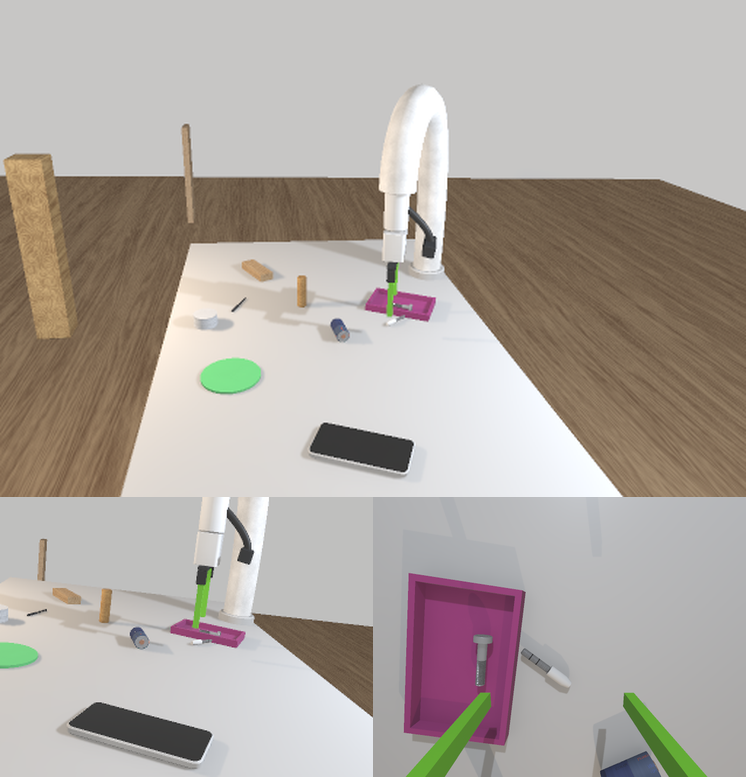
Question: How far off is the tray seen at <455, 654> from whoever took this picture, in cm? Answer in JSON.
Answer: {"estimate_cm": 16.6}

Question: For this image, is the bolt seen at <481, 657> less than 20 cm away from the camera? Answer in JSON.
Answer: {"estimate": true}

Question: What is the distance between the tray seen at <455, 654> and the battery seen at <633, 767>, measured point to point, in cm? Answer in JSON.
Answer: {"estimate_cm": 19.2}

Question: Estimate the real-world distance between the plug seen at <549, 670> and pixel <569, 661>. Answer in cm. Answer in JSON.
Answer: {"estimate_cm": 2.1}

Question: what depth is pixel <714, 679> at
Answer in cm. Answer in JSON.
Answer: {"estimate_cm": 17.4}

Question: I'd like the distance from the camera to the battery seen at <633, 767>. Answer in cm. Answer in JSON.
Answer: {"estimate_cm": 16.7}

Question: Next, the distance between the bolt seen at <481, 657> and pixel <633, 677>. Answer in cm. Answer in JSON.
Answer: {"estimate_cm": 13.9}

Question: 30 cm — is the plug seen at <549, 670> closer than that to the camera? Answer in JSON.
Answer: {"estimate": true}

